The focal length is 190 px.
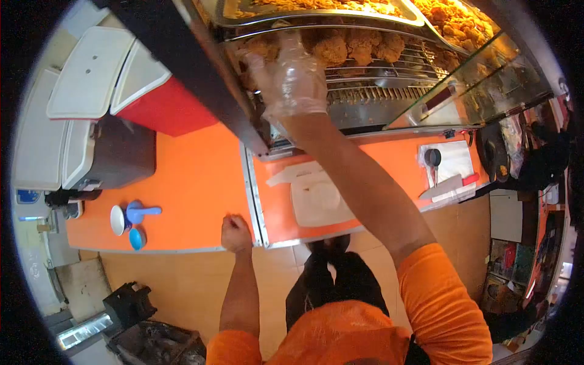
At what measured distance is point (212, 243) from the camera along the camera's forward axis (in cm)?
58.5

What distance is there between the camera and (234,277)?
417mm

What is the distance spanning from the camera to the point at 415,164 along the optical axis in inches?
22.41

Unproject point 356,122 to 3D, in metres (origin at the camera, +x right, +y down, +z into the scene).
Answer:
(0.145, -0.154, 0.433)

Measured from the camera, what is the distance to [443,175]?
0.54 metres

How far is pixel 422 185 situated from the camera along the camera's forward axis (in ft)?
1.83

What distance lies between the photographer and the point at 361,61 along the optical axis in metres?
0.26

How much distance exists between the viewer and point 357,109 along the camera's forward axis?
1.456 ft

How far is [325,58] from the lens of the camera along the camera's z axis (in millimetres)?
228

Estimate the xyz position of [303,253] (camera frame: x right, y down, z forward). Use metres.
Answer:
(0.038, 0.543, 1.401)

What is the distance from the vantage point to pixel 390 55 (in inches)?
9.61

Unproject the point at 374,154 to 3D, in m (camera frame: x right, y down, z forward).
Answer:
(0.262, -0.104, 0.603)

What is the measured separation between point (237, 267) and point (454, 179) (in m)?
0.81
